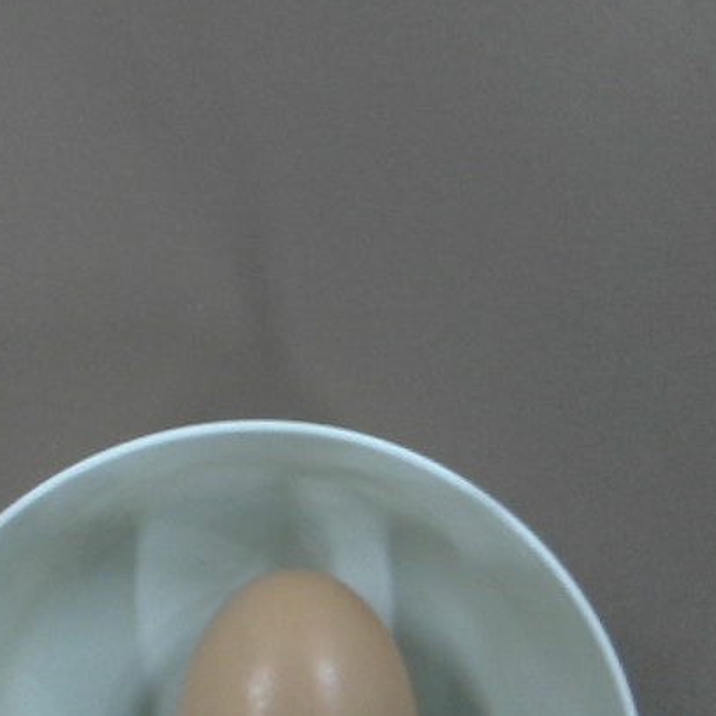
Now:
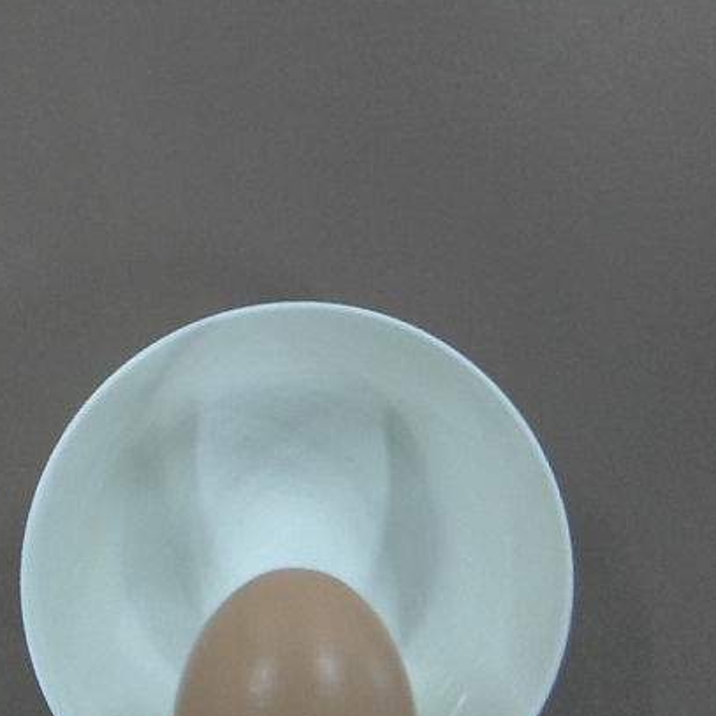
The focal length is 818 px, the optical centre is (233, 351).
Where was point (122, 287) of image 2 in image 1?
[42, 358]
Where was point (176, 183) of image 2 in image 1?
[113, 221]
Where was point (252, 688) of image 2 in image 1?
out of view
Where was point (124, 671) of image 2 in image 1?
out of view
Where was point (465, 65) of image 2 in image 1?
[497, 59]
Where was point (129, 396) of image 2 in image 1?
[25, 537]
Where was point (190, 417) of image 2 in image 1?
[128, 533]
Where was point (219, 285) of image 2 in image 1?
[168, 356]
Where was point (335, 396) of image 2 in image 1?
[318, 506]
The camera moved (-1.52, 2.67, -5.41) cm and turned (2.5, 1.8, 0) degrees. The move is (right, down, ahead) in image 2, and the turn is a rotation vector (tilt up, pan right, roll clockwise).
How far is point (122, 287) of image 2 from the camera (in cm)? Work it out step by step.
In image 1: (42, 358)
Lens distortion: small
Corrected for the turn = (42, 358) rotated by (-2.5, -1.8, 0) degrees = (14, 394)
Shift in x = 14 − 122 = -108 px
Pixels from centre = 14 − 233 = -219 px
Depth = (focal length × move right − pixels from centre × move ahead) / shift = (818 × (-1.52) − (-219) × (-5.41)) / (-108) = (-1243.36 − 1184.79) / (-108) = -2428.15 / (-108) = 22.5 cm
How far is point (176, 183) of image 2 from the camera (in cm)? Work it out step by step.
In image 1: (113, 221)
Lens distortion: small
Corrected for the turn = (113, 221) rotated by (-2.5, -1.8, 0) degrees = (87, 257)
Shift in x = 87 − 176 = -89 px
Pixels from centre = 87 − 233 = -146 px
Depth = (focal length × move right − pixels from centre × move ahead) / shift = (818 × (-1.52) − (-146) × (-5.41)) / (-89) = (-1243.36 − 789.86) / (-89) = -2033.22 / (-89) = 22.8 cm
